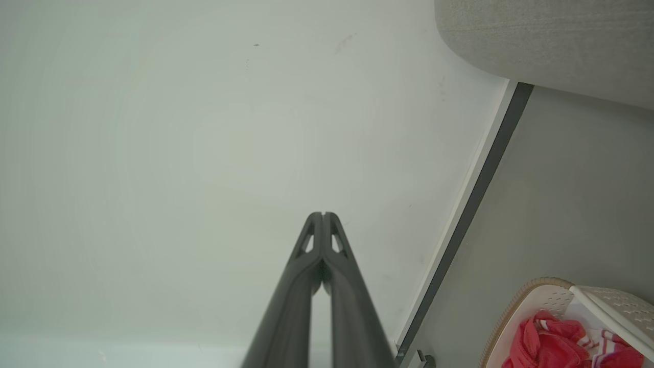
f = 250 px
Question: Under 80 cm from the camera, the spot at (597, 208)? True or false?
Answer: True.

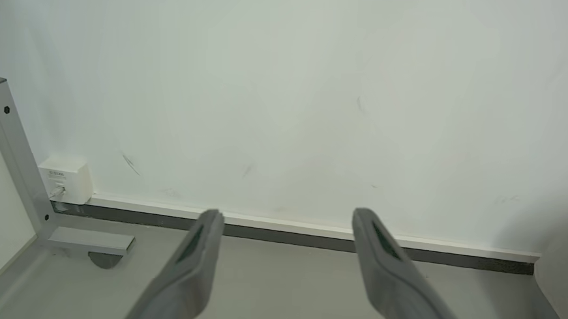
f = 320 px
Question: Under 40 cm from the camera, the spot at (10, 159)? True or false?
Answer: False.

